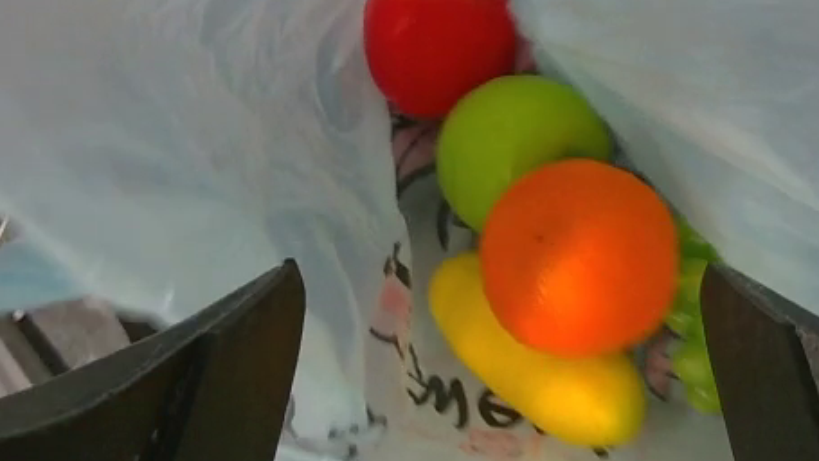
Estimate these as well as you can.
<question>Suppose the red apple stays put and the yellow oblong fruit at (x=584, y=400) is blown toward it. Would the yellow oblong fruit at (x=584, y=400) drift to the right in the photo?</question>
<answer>No.</answer>
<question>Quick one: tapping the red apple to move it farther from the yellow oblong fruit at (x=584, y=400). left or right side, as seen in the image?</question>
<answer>Right.</answer>
